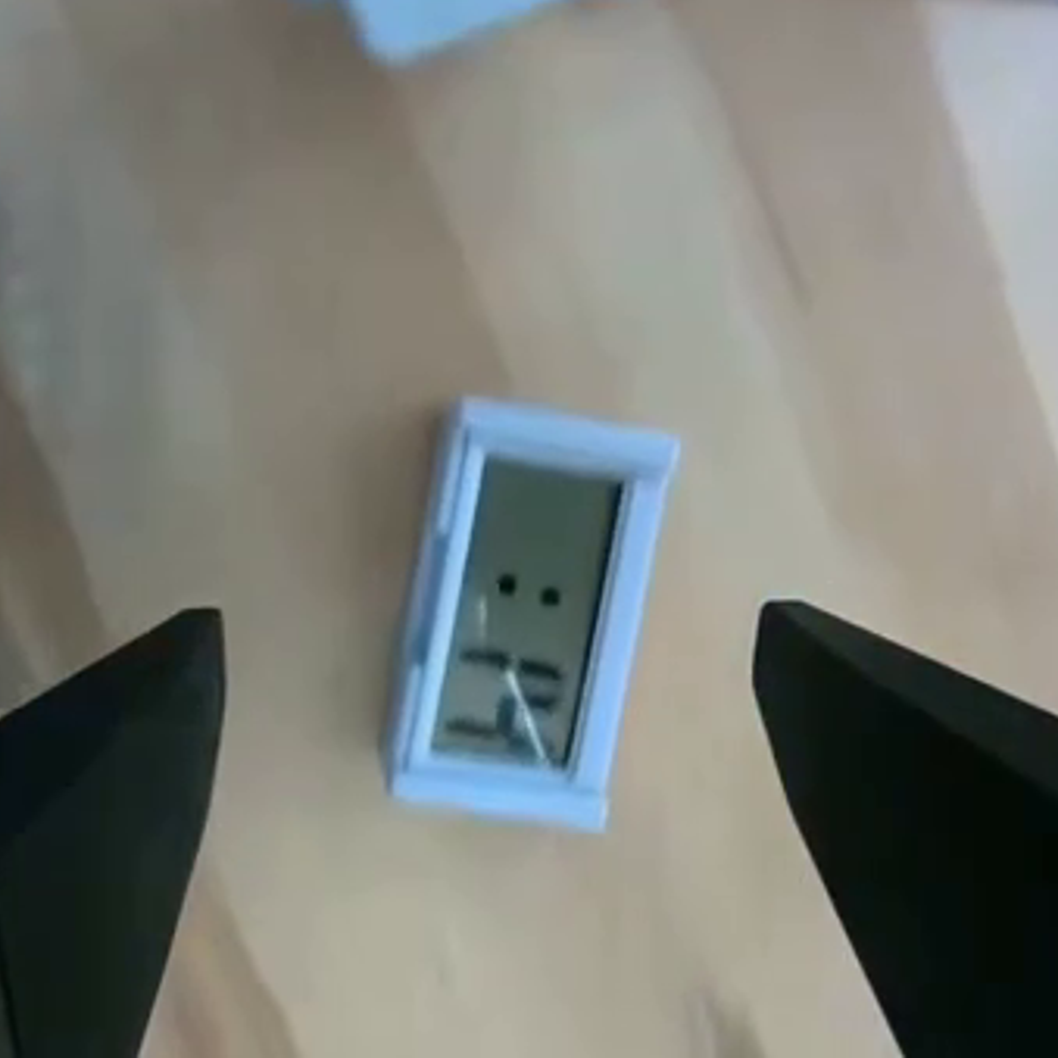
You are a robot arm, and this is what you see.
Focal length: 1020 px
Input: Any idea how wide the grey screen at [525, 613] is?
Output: Maybe 2.3 centimetres.
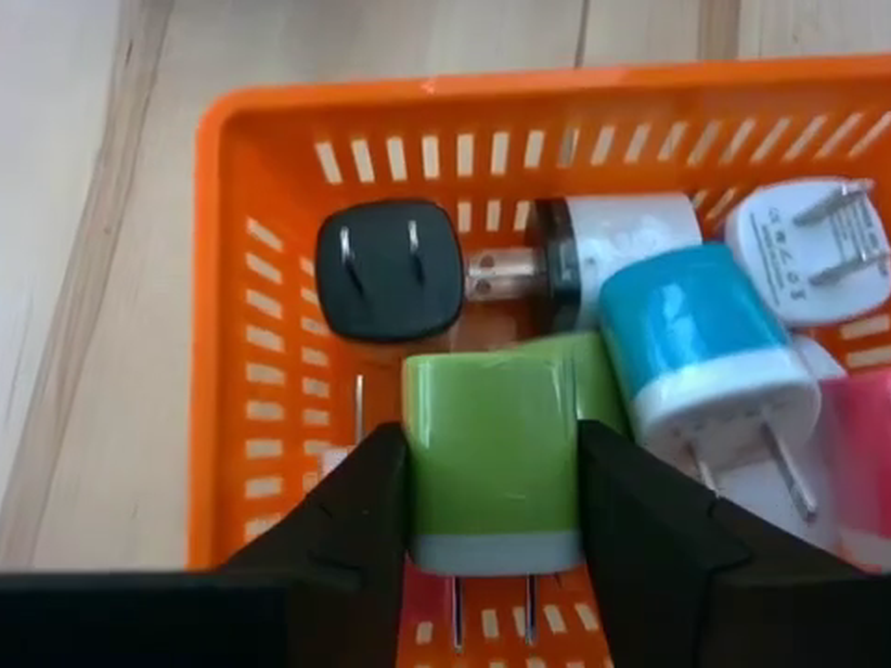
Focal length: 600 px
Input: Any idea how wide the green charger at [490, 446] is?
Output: Maybe 2.4 centimetres.
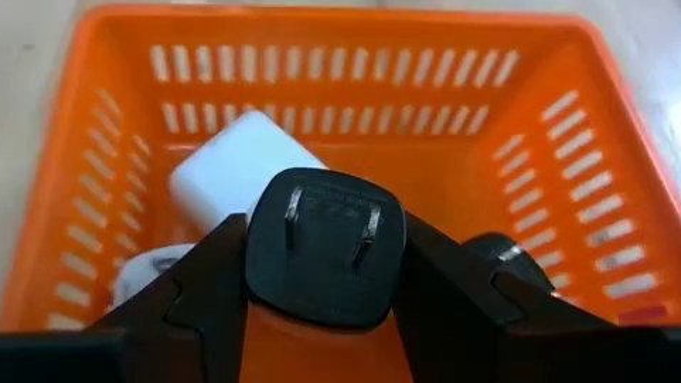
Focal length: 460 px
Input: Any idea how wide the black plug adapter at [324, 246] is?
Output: Maybe 2.9 centimetres.
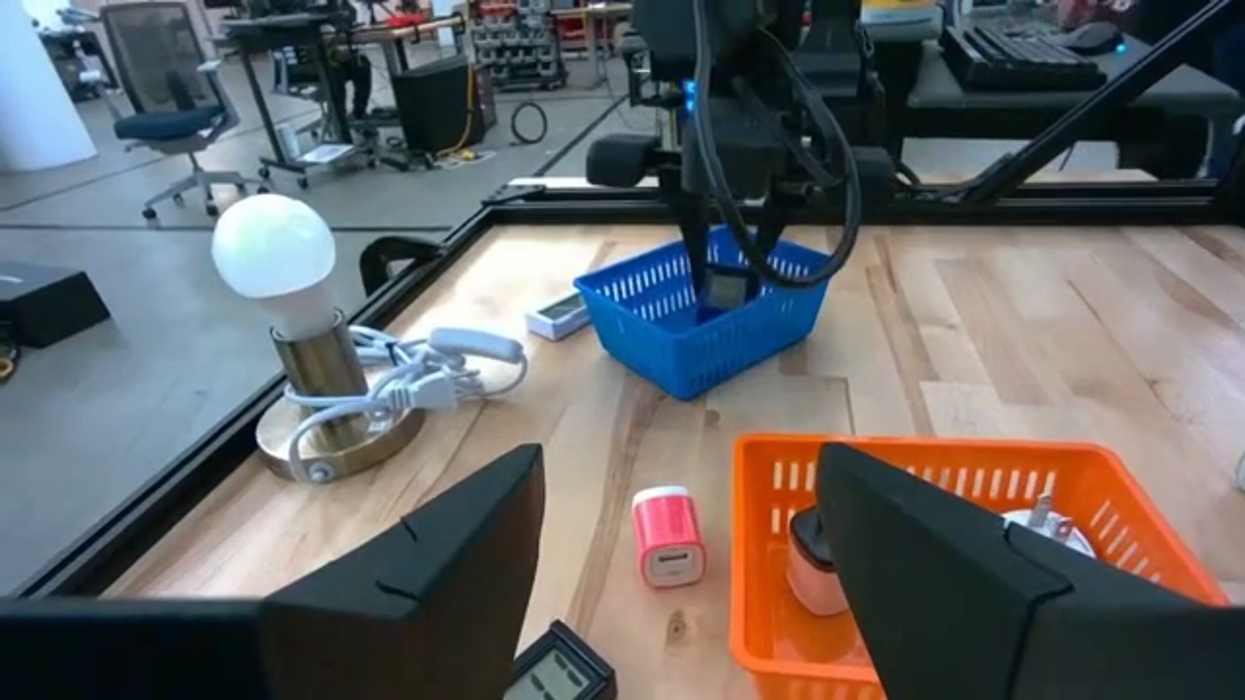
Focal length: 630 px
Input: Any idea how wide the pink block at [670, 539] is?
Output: Maybe 2.7 centimetres.
